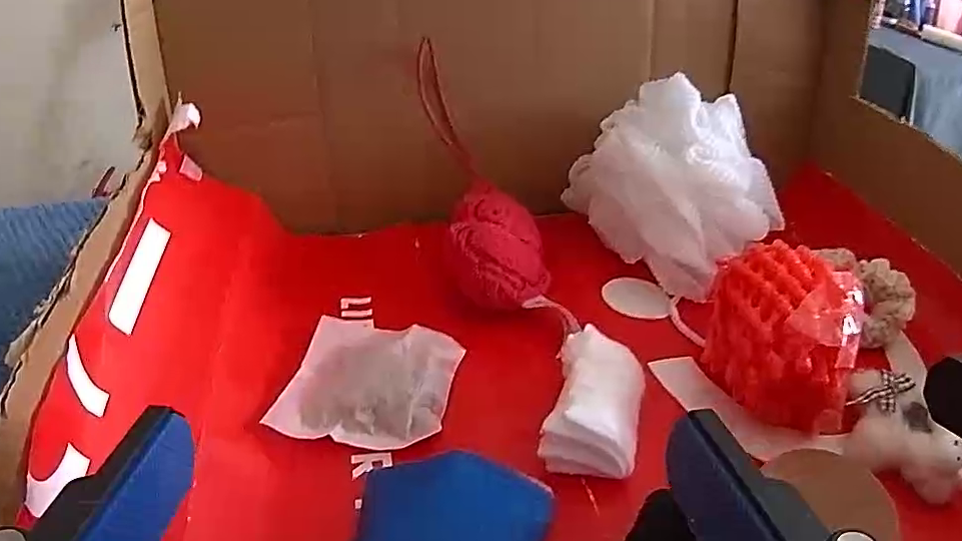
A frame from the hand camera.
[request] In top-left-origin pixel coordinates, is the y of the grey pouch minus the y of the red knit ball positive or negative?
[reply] Positive
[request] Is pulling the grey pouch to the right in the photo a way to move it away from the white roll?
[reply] No
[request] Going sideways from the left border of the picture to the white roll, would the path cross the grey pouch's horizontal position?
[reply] Yes
